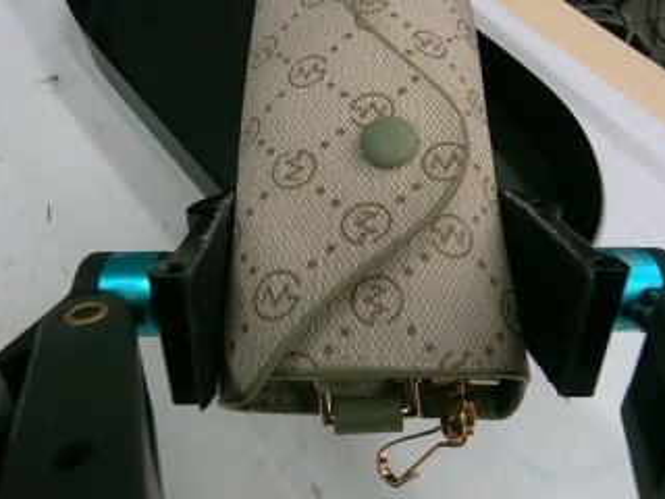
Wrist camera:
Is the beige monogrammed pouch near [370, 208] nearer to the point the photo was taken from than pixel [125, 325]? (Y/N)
N
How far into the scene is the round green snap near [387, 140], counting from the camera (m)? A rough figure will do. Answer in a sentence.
The range from the camera to the round green snap near [387, 140] is 0.09 m.
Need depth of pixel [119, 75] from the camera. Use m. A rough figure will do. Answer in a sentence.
Pixel [119, 75] sits 0.20 m from the camera.
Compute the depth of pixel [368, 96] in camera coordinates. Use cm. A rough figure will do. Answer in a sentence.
Pixel [368, 96] has a depth from the camera of 9 cm.
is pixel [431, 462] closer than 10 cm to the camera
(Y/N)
N
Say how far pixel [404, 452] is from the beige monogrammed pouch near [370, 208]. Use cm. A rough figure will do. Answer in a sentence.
The distance from pixel [404, 452] to the beige monogrammed pouch near [370, 208] is 11 cm.
